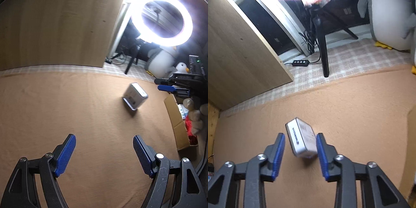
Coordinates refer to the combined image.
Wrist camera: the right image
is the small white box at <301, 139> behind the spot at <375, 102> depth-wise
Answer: nope
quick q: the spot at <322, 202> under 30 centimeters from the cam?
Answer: yep
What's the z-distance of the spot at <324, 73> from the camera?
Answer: Somewhere near 29.9 centimeters.
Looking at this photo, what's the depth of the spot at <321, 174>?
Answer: 19.4 centimeters or so.
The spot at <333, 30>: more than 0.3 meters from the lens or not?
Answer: yep
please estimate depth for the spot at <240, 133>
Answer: I'd estimate 37.2 centimeters.
